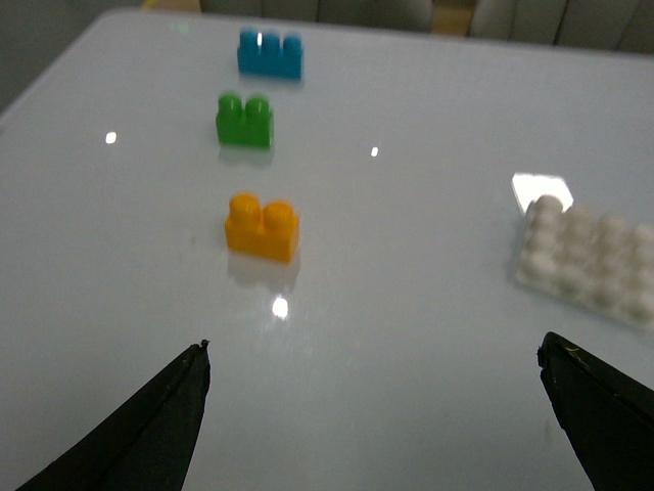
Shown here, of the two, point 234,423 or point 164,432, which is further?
point 234,423

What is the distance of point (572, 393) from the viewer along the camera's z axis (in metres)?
0.088

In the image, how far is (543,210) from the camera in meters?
0.435

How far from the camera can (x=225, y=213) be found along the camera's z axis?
1.446 ft

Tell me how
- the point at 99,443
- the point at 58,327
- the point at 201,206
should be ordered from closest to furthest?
the point at 99,443
the point at 58,327
the point at 201,206

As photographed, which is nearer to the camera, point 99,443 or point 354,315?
point 99,443

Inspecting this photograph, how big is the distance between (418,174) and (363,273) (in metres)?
0.176

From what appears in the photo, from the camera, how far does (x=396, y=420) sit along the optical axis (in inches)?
12.39

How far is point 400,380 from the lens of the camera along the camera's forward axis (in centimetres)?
33.6

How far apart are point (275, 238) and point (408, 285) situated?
5.33 inches

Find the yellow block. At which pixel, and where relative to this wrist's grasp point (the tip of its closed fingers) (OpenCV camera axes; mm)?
[264,226], offset (-66, -44, 270)

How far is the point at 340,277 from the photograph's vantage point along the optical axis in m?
0.397

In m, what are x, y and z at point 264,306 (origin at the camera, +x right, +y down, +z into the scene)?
(-0.057, 0.050, 0.371)

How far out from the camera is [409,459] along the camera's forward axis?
29.7cm

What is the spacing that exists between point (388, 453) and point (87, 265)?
31.9 centimetres

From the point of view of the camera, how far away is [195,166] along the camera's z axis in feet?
1.600

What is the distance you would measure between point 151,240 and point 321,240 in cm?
17.2

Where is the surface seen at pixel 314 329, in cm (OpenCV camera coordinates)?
(-1.1, 6.9, 36.0)
